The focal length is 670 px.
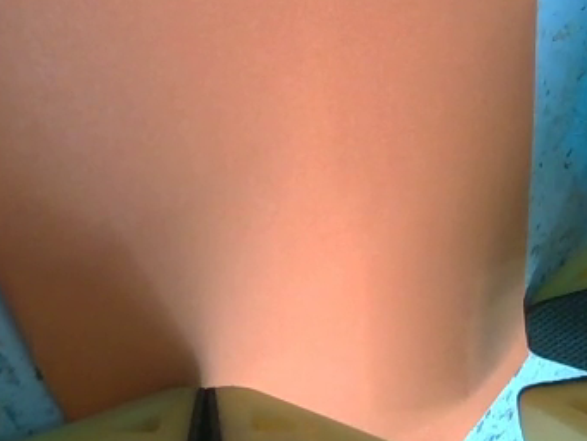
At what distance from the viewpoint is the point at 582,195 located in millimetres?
164

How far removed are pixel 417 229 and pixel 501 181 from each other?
25 millimetres

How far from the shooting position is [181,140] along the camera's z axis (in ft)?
0.243

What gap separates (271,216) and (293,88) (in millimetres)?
17

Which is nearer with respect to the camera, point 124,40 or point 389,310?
point 124,40

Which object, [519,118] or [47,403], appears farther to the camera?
[519,118]

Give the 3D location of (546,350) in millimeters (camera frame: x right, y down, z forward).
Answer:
(59, 30, 171)

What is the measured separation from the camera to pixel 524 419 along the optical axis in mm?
147

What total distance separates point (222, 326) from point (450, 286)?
2.31 inches

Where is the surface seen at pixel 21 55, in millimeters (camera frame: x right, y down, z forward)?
(-24, -15, 57)

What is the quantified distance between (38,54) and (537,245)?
127 millimetres

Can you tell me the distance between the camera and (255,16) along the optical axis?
0.245 feet

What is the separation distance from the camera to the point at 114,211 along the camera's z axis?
7.1 cm

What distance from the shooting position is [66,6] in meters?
0.058

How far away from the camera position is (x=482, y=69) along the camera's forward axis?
11.3 cm

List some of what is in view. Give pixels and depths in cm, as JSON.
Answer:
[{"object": "sheet", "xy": [212, 71], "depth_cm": 7.4}]

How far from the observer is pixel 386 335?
0.125m

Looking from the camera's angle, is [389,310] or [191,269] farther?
[389,310]
